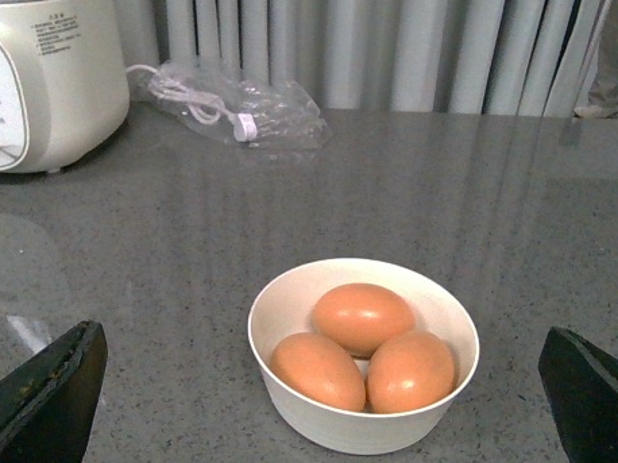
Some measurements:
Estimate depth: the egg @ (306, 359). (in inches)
10 inches
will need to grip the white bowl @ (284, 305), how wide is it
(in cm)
11 centimetres
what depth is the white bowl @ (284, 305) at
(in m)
0.31 metres
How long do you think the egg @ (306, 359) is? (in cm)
5 centimetres
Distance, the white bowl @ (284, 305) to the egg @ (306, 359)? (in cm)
5 centimetres
